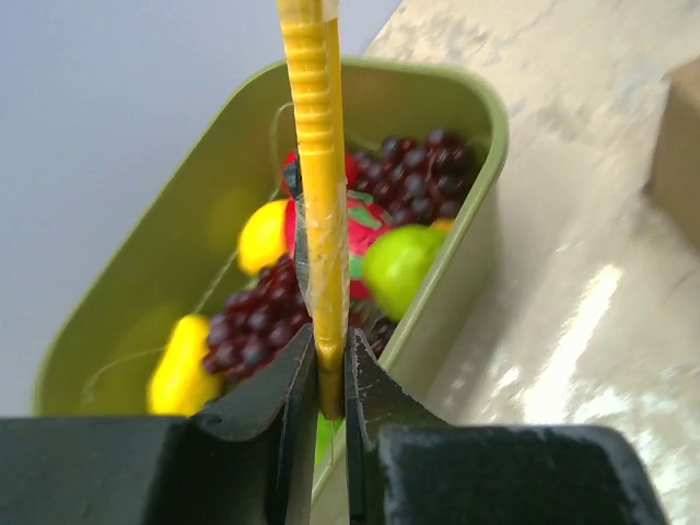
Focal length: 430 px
Judging by eye, the spot at (675, 333) is 32.6 cm from the camera.
From the olive-green bin at pixel (465, 263) to the spot at (108, 210) it is 37.2 cm.
The estimated depth of the olive-green bin at pixel (465, 263) from the camera is 29.1 cm.
From the viewpoint of this photo, the spot at (555, 364) is 34.9 cm away.
The range from the camera to the spot at (152, 403) is 38.8 cm.
The camera is separated from the spot at (369, 108) by 39.5 cm.
From where the picture was taken, the spot at (141, 374) is about 40.8 cm away.
